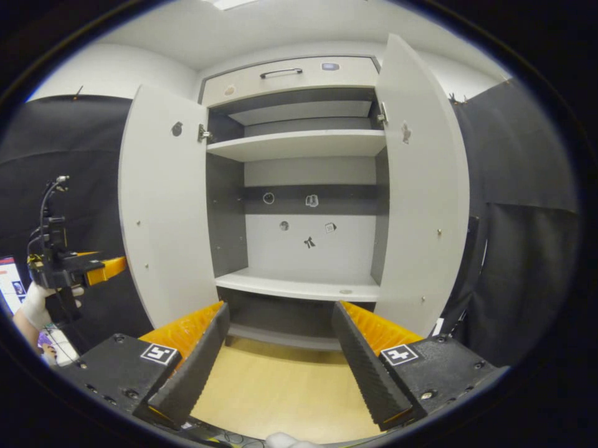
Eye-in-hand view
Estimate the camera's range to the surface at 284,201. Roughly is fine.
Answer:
approximately 48 cm
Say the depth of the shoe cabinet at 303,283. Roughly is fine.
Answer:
approximately 40 cm
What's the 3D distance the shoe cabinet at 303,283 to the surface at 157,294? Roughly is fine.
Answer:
approximately 28 cm
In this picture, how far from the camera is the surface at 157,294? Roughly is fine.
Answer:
approximately 23 cm
